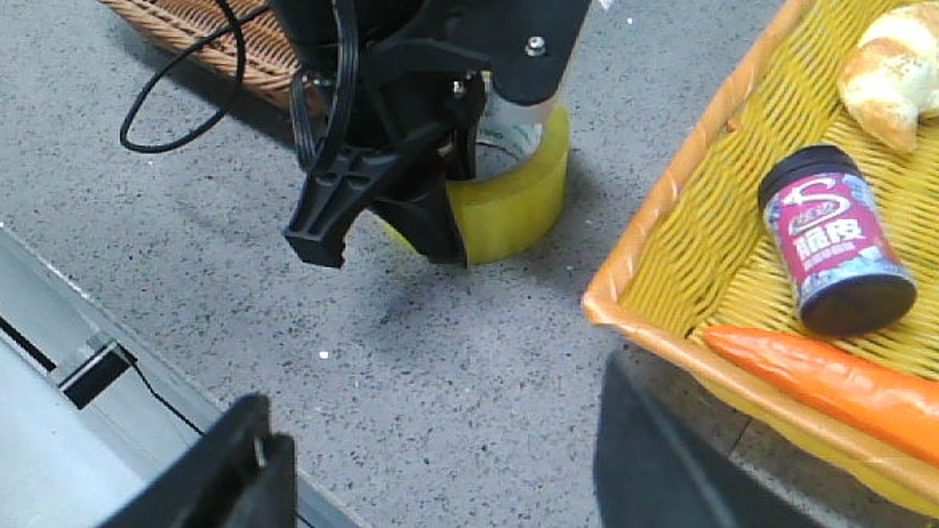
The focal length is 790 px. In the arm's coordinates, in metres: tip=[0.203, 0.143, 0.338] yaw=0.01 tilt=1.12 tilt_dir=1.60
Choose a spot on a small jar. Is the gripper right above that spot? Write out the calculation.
Small jar: at (853, 287)
Going straight down, the gripper lands: below the image
Error right in the image ≈ 0.167 m
Error up in the image ≈ 0.153 m
Image right, in the arm's axes = (cos(yaw), sin(yaw)) = (cos(0.01), sin(0.01)) = (1.000, 0.010)
Image up, in the arm's axes = (-sin(yaw), cos(yaw)) = (-0.010, 1.000)
Move = error right × image right + error up × image up = 0.167 × (1.000, 0.010) + 0.153 × (-0.010, 1.000) = (0.165, 0.155) m
Target = tip + move = (0.203, 0.143) + (0.165, 0.155) = (0.368, 0.298) m
Distance to move = √(0.165² + 0.155²) = 0.226 m
Lined up (within 0.02 m)? 0.226 ≥ 0.02, so no
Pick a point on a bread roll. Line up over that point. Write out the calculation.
Bread roll: at (888, 84)
Going straight down, the gripper lands: below the image
Error right in the image ≈ 0.231 m
Error up in the image ≈ 0.284 m
Image right, in the arm's axes = (cos(yaw), sin(yaw)) = (cos(0.01), sin(0.01)) = (1.000, 0.010)
Image up, in the arm's axes = (-sin(yaw), cos(yaw)) = (-0.010, 1.000)
Move = error right × image right + error up × image up = 0.231 × (1.000, 0.010) + 0.284 × (-0.010, 1.000) = (0.228, 0.286) m
Target = tip + move = (0.203, 0.143) + (0.228, 0.286) = (0.431, 0.429) m
Distance to move = √(0.228² + 0.286²) = 0.366 m
Lined up before moving (within 0.02 m)? 0.366 ≥ 0.02, so no
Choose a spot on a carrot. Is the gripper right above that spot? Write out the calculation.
Carrot: at (888, 404)
Going straight down, the gripper lands: below the image
Error right in the image ≈ 0.165 m
Error up in the image ≈ 0.104 m
Image right, in the arm's axes = (cos(yaw), sin(yaw)) = (cos(0.01), sin(0.01)) = (1.000, 0.010)
Image up, in the arm's axes = (-sin(yaw), cos(yaw)) = (-0.010, 1.000)
Move = error right × image right + error up × image up = 0.165 × (1.000, 0.010) + 0.104 × (-0.010, 1.000) = (0.164, 0.106) m
Target = tip + move = (0.203, 0.143) + (0.164, 0.106) = (0.367, 0.249) m
Distance to move = √(0.164² + 0.106²) = 0.195 m
Lined up (within 0.02 m)? 0.195 ≥ 0.02, so no
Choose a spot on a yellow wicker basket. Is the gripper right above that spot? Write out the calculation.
Yellow wicker basket: at (693, 264)
Going straight down, the gripper lands: below the image
Error right in the image ≈ 0.110 m
Error up in the image ≈ 0.180 m
Image right, in the arm's axes = (cos(yaw), sin(yaw)) = (cos(0.01), sin(0.01)) = (1.000, 0.010)
Image up, in the arm's axes = (-sin(yaw), cos(yaw)) = (-0.010, 1.000)
Move = error right × image right + error up × image up = 0.110 × (1.000, 0.010) + 0.180 × (-0.010, 1.000) = (0.108, 0.181) m
Target = tip + move = (0.203, 0.143) + (0.108, 0.181) = (0.311, 0.324) m
Distance to move = √(0.108² + 0.181²) = 0.211 m
Lined up (within 0.02 m)? 0.211 ≥ 0.02, so no
